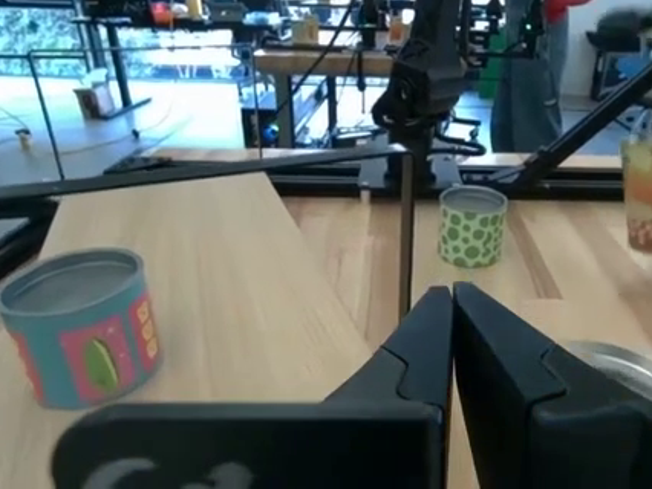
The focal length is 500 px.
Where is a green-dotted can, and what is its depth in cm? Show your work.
Position in the image: (475, 205)
Endpoints: (473, 187), (473, 266)
Size in pixels = 266 − 187 = 79 px
Physical size ≈ 7.9 cm
Distance from the camera = focal length × physical size / size in pixels = 500 × 7.9 / 79 = 50.0 cm
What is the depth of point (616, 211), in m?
0.586
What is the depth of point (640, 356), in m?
0.213
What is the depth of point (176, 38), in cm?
346.8
